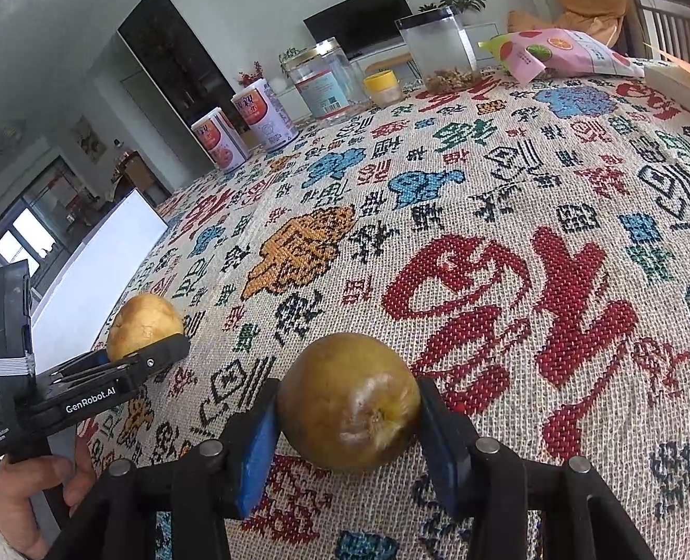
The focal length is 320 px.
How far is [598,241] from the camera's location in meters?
0.124

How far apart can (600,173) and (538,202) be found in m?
0.056

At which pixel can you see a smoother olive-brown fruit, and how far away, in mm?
(348, 401), 85 mm

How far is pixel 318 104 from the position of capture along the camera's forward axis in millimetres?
427

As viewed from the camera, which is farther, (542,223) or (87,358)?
(87,358)

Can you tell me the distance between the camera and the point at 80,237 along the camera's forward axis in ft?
12.862

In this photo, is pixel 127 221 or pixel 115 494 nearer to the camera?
pixel 115 494

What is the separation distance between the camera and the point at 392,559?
7.9 centimetres

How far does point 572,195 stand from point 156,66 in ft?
12.897

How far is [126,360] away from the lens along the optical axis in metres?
0.164

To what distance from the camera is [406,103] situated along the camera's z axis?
38.7 cm

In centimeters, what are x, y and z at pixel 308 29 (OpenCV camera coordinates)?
(-32.6, -226.4, 222.9)

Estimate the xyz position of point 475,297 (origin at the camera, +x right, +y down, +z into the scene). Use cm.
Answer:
(6.0, 0.8, 14.0)

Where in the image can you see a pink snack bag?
(556,51)

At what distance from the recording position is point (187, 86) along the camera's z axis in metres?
2.723

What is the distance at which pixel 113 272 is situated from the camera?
41.2 centimetres

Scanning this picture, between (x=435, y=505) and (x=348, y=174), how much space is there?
27.2 centimetres

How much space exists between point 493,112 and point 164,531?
16.34 inches

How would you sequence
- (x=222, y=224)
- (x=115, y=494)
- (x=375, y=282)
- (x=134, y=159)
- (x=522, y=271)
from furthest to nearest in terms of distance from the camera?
1. (x=134, y=159)
2. (x=222, y=224)
3. (x=375, y=282)
4. (x=522, y=271)
5. (x=115, y=494)
